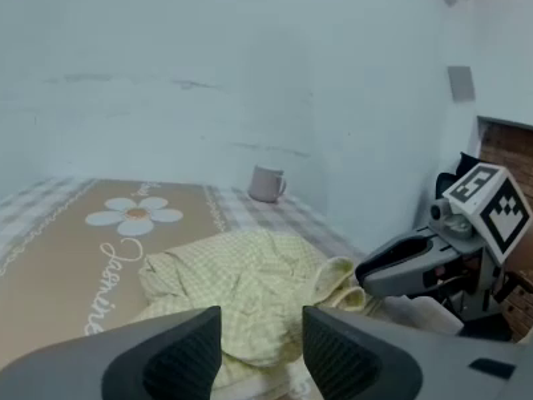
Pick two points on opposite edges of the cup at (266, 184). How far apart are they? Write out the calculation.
True size: about 9.5 cm
Endpoints: (251, 181), (285, 189)
Size in pixels = sqrt((285 - 251)^2 + (189 - 181)^2) = 35 px
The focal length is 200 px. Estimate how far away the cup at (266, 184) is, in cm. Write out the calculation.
Distance from the camera = focal length * true size / size in pixels = 200 * 9.5 / 35 = 54.3 cm
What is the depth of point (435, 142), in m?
0.907
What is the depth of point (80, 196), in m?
0.361
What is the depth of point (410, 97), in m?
0.731
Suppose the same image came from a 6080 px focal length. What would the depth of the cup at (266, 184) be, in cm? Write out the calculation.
Distance from the camera = focal length * true size / size in pixels = 6080 * 9.5 / 35 = 1650.3 cm
